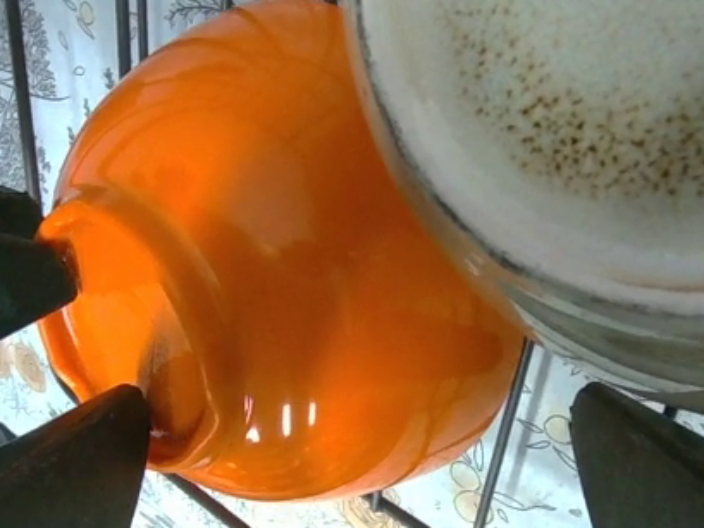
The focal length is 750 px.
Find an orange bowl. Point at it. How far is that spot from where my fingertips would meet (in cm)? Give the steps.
Where the fingertips would meet: at (359, 399), depth ≈ 14.9 cm
Orange bowl: at (283, 282), depth ≈ 12.6 cm
Ahead = object depth − fingertip depth = 12.6 − 14.9 = -2.3 cm
Right of the fingertips ≈ -1.3 cm
Down from the fingertips ≈ -2.2 cm
Total distance = √(ahead² + right² + down²) = √((-2.3)² + (-1.3)² + (-2.2)²) = 3.4 cm
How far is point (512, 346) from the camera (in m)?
0.147
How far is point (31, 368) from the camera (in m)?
0.371
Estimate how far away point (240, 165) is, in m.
0.128
